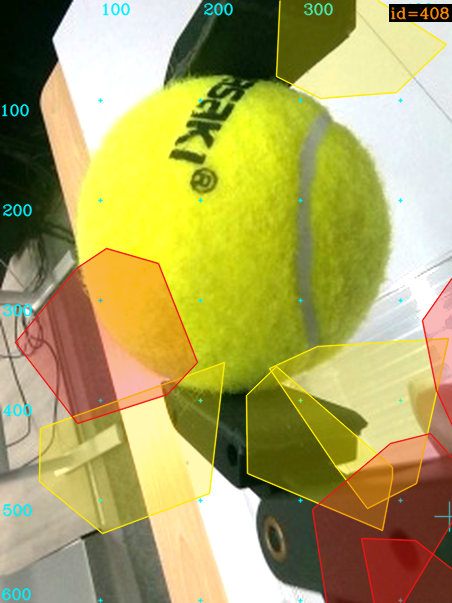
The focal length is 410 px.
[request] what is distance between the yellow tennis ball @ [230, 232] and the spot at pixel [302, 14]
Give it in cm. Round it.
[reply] 5
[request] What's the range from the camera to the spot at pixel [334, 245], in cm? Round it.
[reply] 8
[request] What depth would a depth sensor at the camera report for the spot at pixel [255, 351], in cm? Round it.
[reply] 8
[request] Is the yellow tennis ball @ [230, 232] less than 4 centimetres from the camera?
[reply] No.
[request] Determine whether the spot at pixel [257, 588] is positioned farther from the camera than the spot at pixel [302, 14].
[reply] Yes.
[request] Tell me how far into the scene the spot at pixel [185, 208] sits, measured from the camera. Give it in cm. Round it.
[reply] 7
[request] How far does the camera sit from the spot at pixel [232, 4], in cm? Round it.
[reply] 7
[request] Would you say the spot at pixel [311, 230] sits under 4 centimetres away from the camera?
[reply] No.
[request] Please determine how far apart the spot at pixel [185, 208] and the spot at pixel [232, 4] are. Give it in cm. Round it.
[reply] 4
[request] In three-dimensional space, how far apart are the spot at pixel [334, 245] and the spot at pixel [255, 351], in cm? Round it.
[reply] 3
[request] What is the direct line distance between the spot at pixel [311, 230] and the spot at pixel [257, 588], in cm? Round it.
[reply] 32
